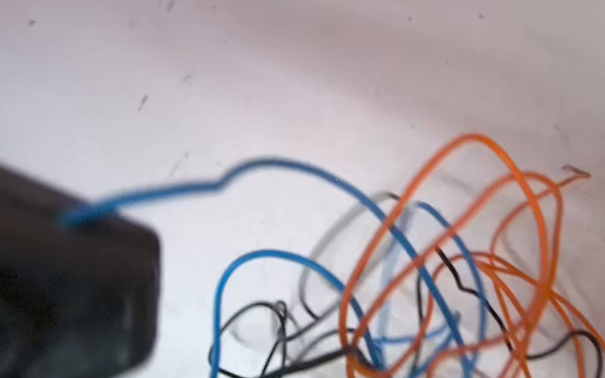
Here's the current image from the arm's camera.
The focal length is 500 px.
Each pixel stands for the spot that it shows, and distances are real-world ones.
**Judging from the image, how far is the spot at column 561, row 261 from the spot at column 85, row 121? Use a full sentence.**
Taking depth into account, the spot at column 561, row 261 and the spot at column 85, row 121 are 30.3 centimetres apart.

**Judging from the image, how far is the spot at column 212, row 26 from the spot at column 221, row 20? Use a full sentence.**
Taking depth into account, the spot at column 212, row 26 and the spot at column 221, row 20 are 0.7 centimetres apart.

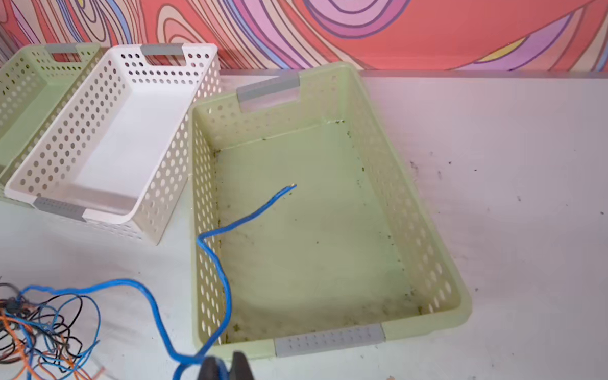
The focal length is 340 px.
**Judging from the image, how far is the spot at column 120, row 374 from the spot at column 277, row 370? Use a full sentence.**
Taking depth into account, the spot at column 120, row 374 and the spot at column 277, row 370 are 16.4 centimetres apart.

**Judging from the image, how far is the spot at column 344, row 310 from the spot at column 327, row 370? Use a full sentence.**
Taking depth into account, the spot at column 344, row 310 and the spot at column 327, row 370 are 5.3 centimetres apart.

